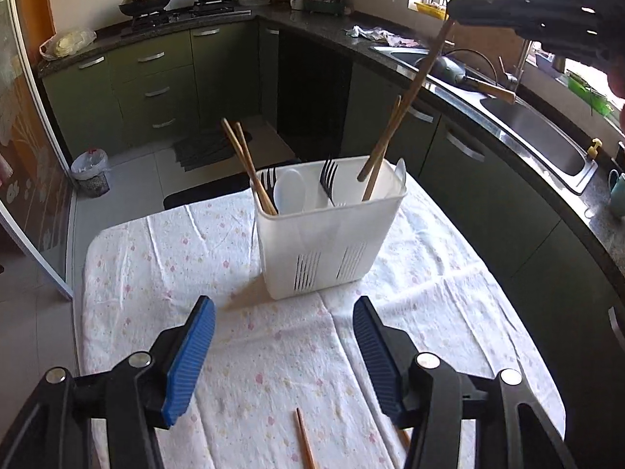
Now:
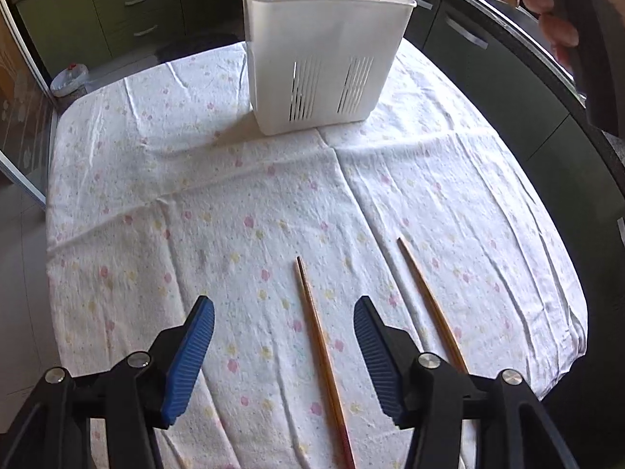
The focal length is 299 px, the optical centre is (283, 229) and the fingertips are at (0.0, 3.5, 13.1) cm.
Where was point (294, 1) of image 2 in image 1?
[299, 216]
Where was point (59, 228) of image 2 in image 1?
[97, 360]
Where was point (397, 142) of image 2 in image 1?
[388, 301]
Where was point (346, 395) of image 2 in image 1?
out of view
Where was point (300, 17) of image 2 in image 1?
[303, 224]
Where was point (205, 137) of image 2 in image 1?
[222, 298]
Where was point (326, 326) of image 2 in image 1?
[317, 458]
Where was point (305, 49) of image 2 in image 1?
[308, 244]
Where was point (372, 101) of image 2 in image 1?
[368, 264]
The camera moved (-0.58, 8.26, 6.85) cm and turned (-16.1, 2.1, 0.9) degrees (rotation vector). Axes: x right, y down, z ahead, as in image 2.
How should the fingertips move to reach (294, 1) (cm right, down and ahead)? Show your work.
Same point in image 1: (299, 216)
Lens distortion: too large to triangulate
Depth by eye ~ 16.7 cm
Right of the camera ~ 0.8 cm
Down from the camera ~ -16.2 cm
Offset = (right, down, depth) - fingertips = (0.8, -16.2, 16.7) - (0.0, 3.5, 13.1) = (0.8, -19.7, 3.6) cm
Is that point where the fingertips would close? no
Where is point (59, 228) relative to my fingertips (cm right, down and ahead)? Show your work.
Same point in image 1: (97, 360)
Lens distortion: too large to triangulate
Depth by eye ~ 25.2 cm
Right of the camera ~ -23.7 cm
Down from the camera ~ -0.1 cm
Offset = (right, down, depth) - fingertips = (-23.7, -0.1, 25.2) - (0.0, 3.5, 13.1) = (-23.7, -3.6, 12.1) cm
Is that point where the fingertips would close? no
